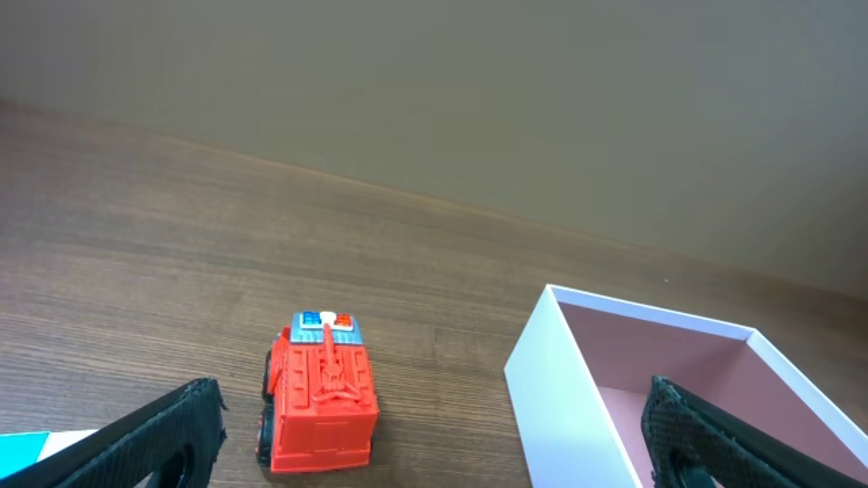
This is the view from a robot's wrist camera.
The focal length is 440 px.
1. Would a robot be mistaken if it reported that the red toy truck near column 320, row 404 appears right of the small multicoloured cube near column 41, row 441 in the camera image?
no
2. Sweeping across the image from its right edge, which of the small multicoloured cube near column 41, row 441 or the red toy truck near column 320, row 404 would the gripper draw level with first?
the red toy truck
